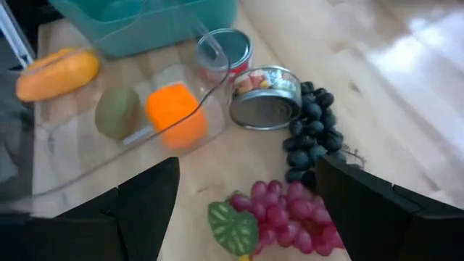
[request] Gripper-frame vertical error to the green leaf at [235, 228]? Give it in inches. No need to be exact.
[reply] 4 down
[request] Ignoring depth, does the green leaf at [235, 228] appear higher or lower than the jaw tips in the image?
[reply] lower
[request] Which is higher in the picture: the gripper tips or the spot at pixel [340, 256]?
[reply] the gripper tips
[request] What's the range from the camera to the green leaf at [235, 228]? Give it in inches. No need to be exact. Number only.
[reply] 8
